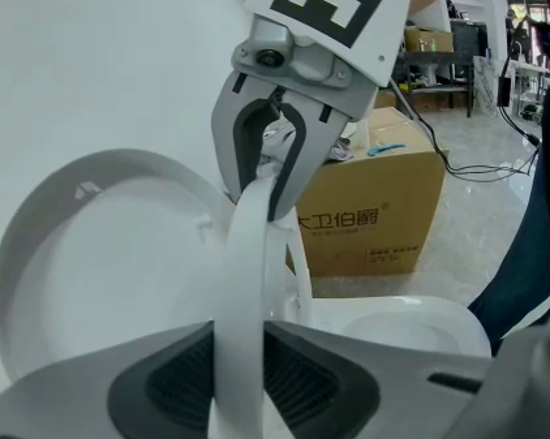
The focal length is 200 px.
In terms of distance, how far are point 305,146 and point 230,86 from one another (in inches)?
2.98

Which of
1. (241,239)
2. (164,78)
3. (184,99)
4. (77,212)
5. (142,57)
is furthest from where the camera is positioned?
(184,99)

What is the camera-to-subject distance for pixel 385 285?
0.945 metres

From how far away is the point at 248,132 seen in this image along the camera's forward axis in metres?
0.161

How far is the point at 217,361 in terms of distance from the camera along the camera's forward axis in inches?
2.95

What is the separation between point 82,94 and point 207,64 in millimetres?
638

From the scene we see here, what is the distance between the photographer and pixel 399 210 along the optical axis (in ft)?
2.384

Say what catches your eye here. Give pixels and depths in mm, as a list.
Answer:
- toilet seat [244, 291]: 90 mm

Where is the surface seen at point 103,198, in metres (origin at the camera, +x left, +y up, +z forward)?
(0.176, 0.024, 0.157)

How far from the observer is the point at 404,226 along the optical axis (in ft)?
2.526

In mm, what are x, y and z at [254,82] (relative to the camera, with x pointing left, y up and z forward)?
(12, 103, 132)

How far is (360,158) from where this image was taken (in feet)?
2.099

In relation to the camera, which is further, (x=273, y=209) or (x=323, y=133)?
(x=273, y=209)

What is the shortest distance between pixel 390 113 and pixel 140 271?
1192 mm

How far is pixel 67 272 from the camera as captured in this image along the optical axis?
109 mm

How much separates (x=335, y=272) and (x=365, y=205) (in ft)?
1.460

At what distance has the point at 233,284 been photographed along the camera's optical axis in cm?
9.1

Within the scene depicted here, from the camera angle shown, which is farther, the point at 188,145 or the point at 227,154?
the point at 188,145
